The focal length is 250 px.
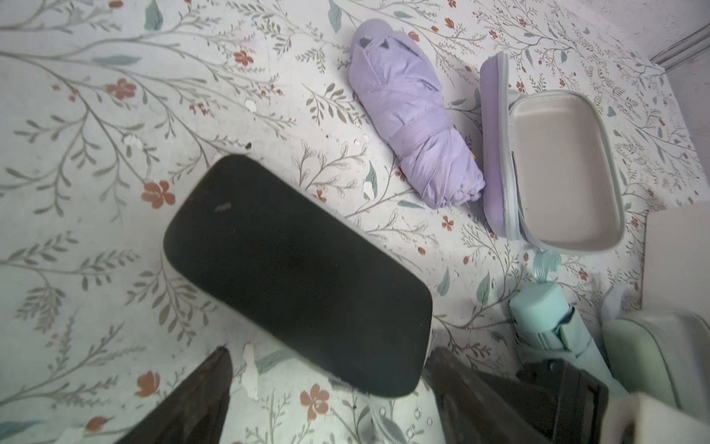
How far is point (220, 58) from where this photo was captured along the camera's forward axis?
0.192 m

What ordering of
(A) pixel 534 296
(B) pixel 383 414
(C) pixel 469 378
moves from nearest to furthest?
(C) pixel 469 378 < (B) pixel 383 414 < (A) pixel 534 296

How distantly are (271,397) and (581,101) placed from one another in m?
0.407

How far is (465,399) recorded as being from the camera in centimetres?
7.1

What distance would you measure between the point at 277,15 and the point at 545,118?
1.012ft

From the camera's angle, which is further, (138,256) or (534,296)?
(534,296)

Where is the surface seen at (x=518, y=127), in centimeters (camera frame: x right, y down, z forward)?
(20.5, -9.8, 28.1)

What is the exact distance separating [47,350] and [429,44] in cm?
38.0

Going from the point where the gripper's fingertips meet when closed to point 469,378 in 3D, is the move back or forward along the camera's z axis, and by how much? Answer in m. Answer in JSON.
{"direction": "back", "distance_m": 0.023}

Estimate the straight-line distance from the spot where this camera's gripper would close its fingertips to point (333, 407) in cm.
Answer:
8.7

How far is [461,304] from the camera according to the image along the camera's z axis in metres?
0.206

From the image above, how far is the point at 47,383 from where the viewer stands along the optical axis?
12.0cm

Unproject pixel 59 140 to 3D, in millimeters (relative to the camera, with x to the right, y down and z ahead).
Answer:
(-164, -44, 146)

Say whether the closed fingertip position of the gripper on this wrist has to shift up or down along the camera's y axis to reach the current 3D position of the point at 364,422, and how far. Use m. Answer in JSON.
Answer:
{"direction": "down", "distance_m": 0.072}

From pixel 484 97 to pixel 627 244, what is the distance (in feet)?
0.860

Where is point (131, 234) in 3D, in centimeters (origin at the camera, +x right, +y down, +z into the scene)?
(-12.1, 0.8, 14.6)

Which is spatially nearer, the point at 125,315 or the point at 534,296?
the point at 125,315

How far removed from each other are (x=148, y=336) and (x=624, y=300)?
0.429 metres

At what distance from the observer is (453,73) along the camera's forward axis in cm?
27.7

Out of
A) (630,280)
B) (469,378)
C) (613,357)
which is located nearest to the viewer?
(469,378)

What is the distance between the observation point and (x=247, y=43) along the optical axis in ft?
0.666

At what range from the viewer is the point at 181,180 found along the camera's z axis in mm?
162

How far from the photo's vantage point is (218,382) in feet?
0.272

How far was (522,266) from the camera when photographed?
0.239m

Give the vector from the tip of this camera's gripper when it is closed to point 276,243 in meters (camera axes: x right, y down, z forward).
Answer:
(-0.033, -0.039, 0.038)

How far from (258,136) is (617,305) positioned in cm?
38.2

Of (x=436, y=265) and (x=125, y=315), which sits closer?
(x=125, y=315)
